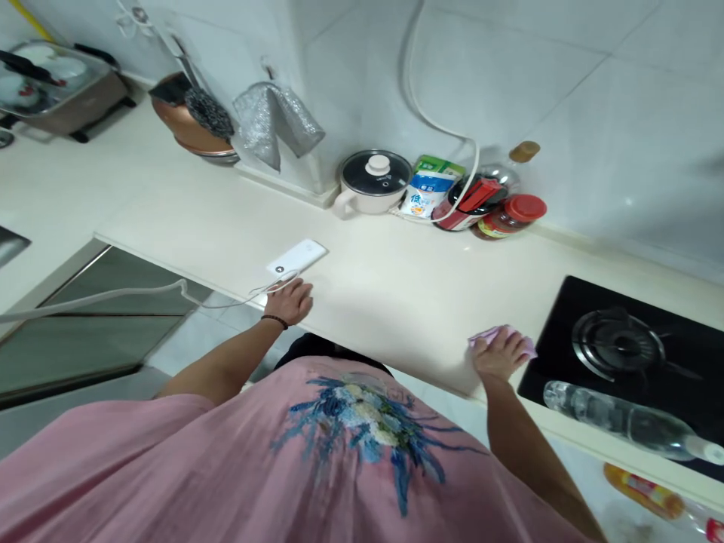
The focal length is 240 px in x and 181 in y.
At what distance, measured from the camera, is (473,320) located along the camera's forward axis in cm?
63.8

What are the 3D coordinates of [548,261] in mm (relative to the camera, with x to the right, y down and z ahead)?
(501, -37, 683)

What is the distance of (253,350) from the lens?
0.391 meters

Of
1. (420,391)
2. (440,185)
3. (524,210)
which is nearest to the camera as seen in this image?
(524,210)

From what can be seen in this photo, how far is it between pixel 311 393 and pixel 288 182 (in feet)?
2.066

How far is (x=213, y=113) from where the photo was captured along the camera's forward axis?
1.379 ft

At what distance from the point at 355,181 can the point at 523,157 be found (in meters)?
0.372

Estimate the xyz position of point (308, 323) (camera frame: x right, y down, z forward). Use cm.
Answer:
(-13.0, 16.5, 57.4)

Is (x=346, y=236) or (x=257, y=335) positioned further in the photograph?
(x=346, y=236)

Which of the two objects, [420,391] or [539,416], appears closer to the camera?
[539,416]

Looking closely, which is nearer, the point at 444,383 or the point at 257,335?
the point at 257,335

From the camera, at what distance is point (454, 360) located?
0.588m

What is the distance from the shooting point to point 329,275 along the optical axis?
2.058 ft

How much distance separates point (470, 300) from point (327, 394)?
549 mm

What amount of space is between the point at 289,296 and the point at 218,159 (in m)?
0.582

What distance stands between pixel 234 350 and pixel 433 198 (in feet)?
2.066

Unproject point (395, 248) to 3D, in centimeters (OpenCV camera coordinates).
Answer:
(9.3, -8.5, 67.6)

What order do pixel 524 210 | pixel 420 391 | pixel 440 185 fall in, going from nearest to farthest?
1. pixel 524 210
2. pixel 440 185
3. pixel 420 391

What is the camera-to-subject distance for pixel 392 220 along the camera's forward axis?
2.216ft

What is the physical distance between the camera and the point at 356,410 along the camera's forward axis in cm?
21.4

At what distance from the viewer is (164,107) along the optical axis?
1.616 feet

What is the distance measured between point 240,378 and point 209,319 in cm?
129.1

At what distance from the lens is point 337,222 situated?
2.141 feet
